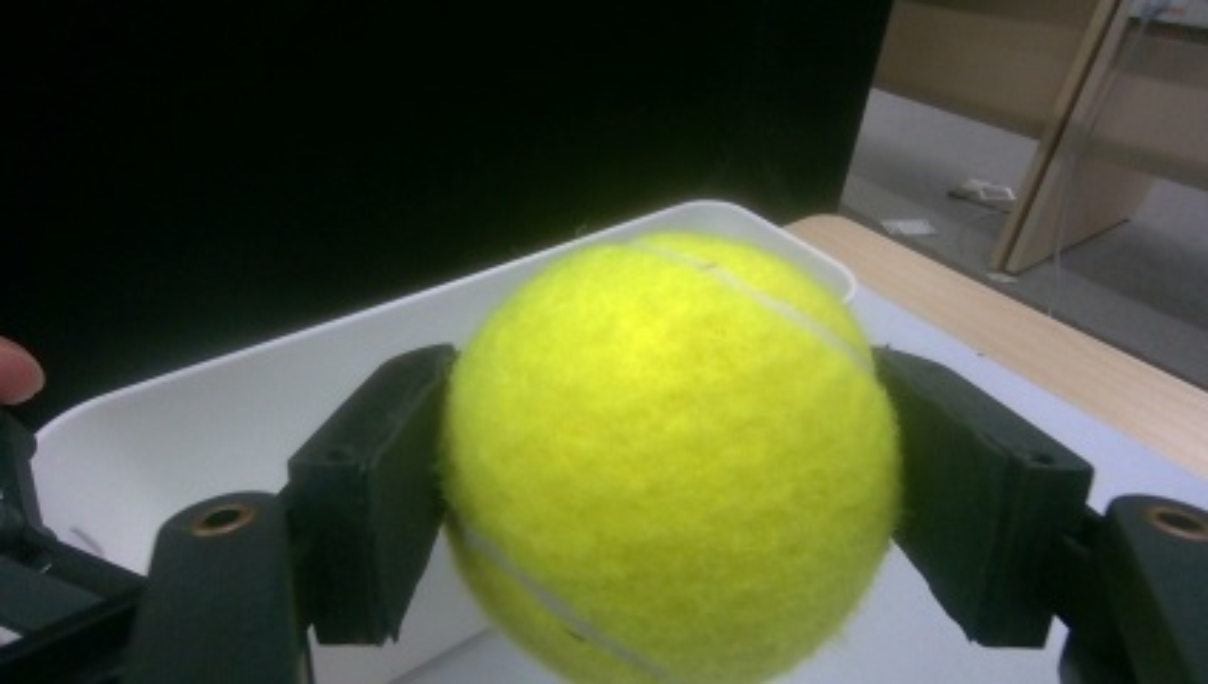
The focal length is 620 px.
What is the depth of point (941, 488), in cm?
7.6
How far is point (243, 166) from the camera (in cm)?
92.9
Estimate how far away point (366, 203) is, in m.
1.061
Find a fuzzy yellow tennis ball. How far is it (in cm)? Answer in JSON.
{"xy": [668, 463], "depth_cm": 6.7}
